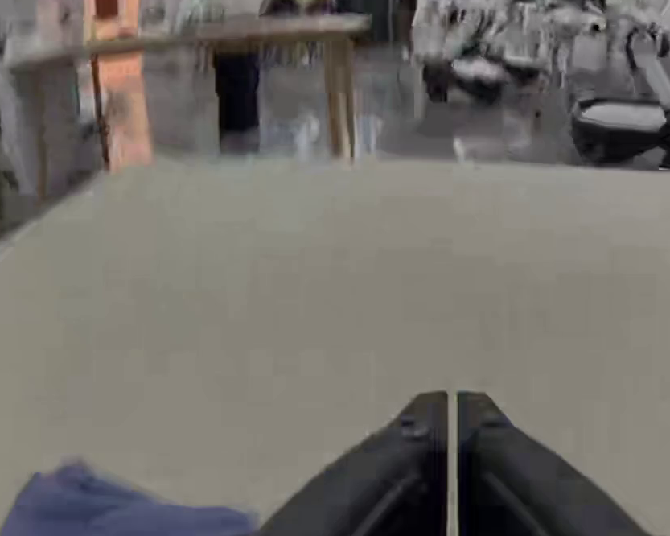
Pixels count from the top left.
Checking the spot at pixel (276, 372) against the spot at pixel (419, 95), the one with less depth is the spot at pixel (276, 372).
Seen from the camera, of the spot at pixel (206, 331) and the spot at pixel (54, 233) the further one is the spot at pixel (54, 233).
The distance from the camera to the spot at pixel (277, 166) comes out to 108.6 centimeters.
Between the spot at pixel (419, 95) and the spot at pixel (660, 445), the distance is 383.3 centimeters.
